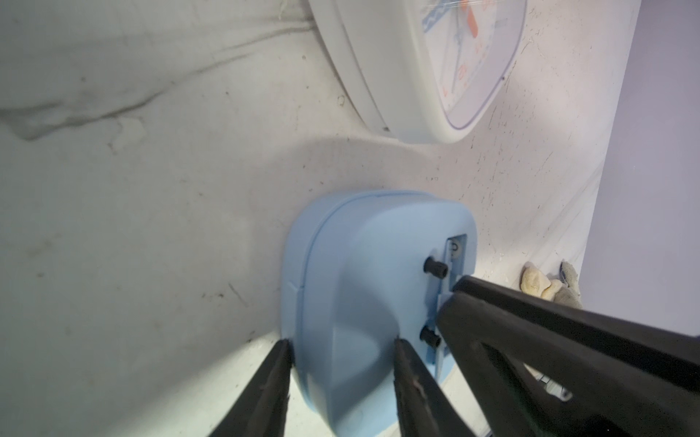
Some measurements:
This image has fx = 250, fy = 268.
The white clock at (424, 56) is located 101 mm from the end effector's fingertips.
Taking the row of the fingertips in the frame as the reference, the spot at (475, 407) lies below it.
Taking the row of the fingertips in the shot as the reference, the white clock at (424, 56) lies above it.
